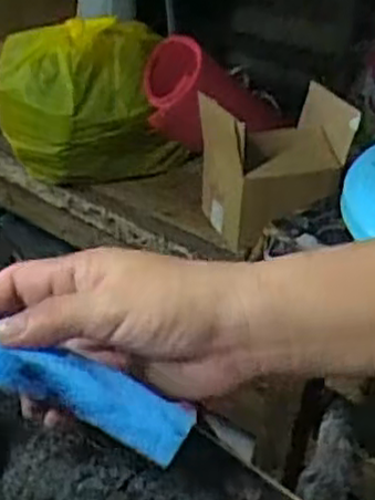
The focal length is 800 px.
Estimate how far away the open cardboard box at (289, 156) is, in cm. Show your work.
Opposite edges: (353, 106), (226, 248)
Actual size ≈ 23.8 cm
Apparent size = sqrt((353 - 226)^2 + (248 - 106)^2) = 191 px
Depth = focal length * actual size / apparent size = 800 * 23.8 / 191 = 99.7 cm
